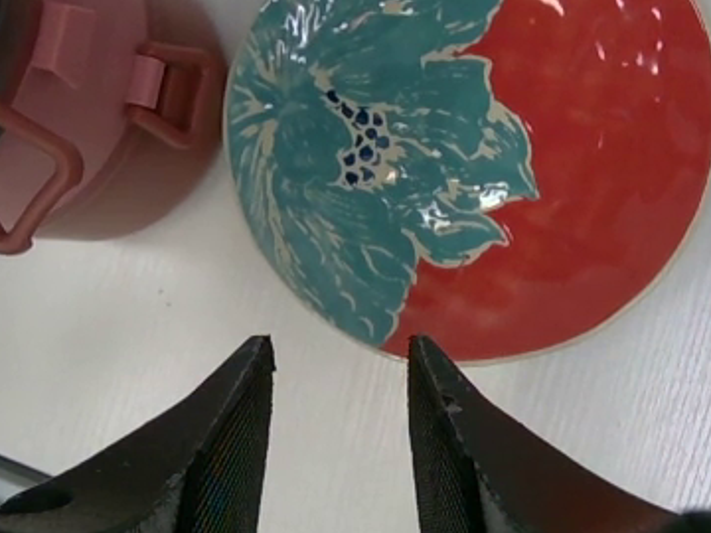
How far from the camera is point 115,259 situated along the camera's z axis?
1.314ft

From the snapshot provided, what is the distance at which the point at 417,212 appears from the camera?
13.80 inches

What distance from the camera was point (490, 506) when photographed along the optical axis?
74 mm

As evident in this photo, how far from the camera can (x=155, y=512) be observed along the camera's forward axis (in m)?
0.07

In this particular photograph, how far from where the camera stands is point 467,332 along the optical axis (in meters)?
0.33

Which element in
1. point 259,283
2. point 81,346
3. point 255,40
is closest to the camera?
point 255,40

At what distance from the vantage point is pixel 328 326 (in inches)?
14.60

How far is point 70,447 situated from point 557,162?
0.28 m

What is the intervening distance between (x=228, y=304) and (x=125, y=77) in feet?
0.47

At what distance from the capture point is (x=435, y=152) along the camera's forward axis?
0.35m

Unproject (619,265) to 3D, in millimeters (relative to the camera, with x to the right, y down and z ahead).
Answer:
(108, -1, 317)

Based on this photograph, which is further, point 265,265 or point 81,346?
point 81,346

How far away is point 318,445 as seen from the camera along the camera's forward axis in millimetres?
371

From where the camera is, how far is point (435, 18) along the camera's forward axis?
0.35m

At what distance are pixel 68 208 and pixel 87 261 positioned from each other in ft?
0.37

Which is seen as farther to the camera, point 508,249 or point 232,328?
point 232,328

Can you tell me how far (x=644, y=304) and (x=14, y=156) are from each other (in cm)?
25.6

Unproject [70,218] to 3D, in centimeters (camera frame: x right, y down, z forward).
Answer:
(-11.5, -2.0, 31.0)

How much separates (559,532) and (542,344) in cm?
26.4

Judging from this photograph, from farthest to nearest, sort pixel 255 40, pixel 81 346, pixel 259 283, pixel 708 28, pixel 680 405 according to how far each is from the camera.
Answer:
1. pixel 81 346
2. pixel 259 283
3. pixel 255 40
4. pixel 680 405
5. pixel 708 28

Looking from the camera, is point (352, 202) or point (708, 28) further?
point (352, 202)

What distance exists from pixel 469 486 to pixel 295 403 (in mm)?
299

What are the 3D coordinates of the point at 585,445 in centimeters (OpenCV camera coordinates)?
(10.0, 7.8, 34.0)
